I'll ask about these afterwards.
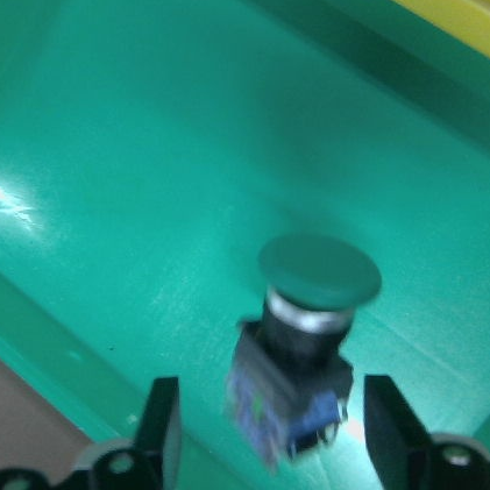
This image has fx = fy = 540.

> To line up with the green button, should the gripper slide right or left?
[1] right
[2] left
[1]
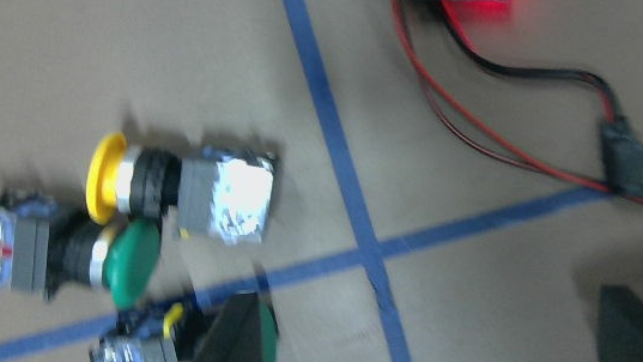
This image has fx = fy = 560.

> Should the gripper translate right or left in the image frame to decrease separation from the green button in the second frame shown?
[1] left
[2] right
[1]
